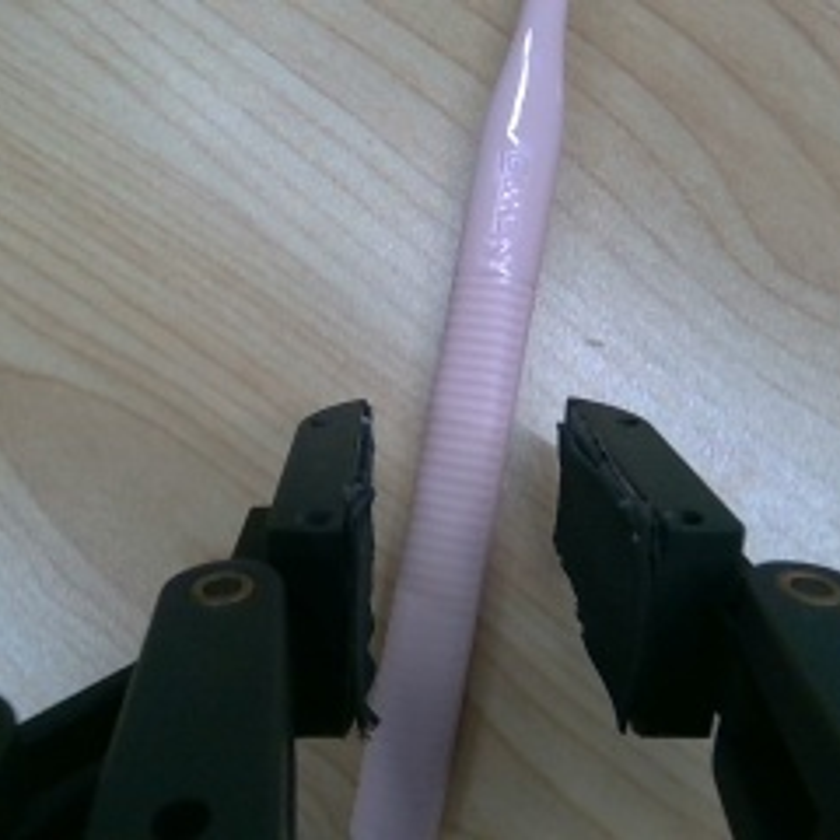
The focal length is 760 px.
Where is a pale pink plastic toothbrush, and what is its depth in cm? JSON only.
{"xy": [435, 600], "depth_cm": 11.6}
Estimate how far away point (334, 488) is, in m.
0.078
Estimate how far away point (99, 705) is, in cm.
6.4
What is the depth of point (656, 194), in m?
0.127
